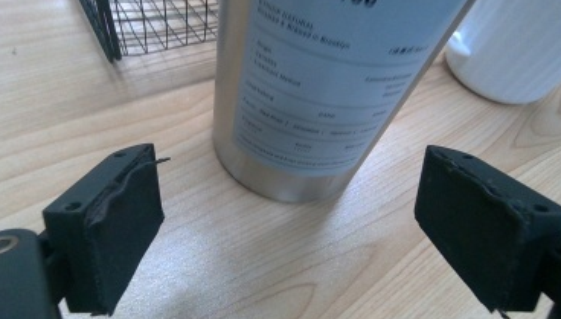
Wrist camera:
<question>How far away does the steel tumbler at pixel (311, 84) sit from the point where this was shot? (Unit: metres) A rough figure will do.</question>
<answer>0.11</answer>
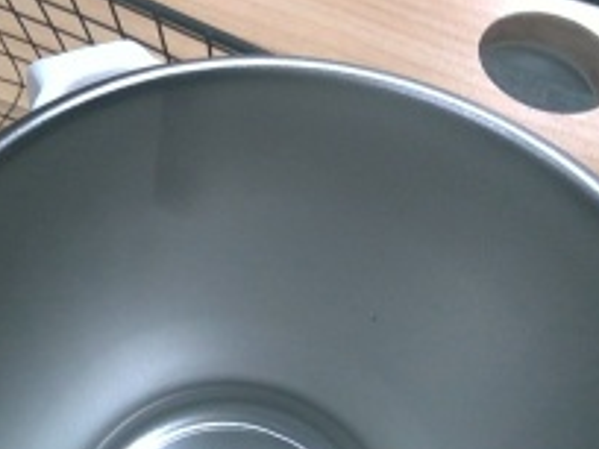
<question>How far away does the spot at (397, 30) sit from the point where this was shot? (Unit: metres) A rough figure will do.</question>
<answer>0.25</answer>
